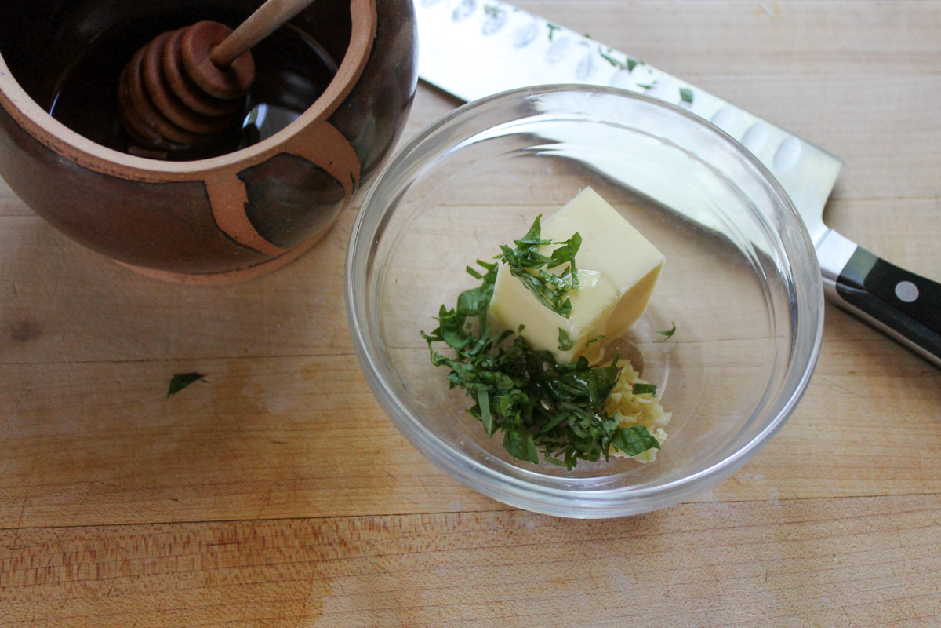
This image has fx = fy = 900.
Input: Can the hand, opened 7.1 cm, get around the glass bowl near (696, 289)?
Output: Nope.
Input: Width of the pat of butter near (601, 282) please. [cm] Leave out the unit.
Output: 3.2
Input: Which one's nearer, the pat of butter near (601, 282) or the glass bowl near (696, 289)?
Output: pat of butter
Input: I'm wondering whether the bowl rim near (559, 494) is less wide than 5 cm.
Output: Nope.
